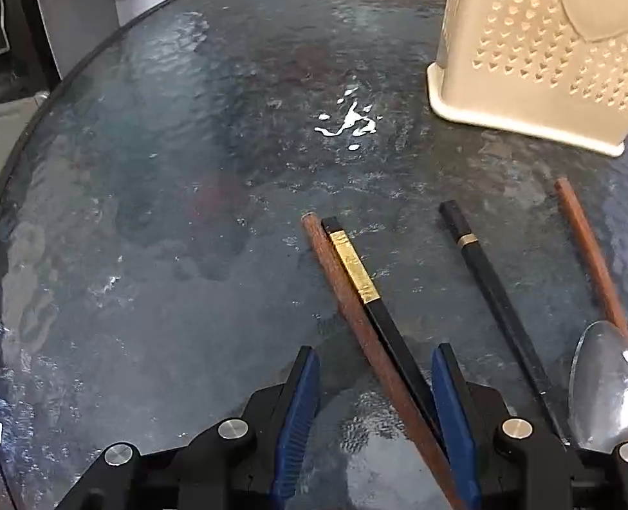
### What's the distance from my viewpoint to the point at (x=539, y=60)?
~16.0 cm

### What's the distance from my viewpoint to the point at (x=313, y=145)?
~19.5 cm

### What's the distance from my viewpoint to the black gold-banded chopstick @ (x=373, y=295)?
~14.4 cm

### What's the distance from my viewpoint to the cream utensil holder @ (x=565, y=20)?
~13.6 cm

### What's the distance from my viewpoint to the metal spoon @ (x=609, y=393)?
~10.2 cm

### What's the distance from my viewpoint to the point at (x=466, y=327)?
~14.0 cm

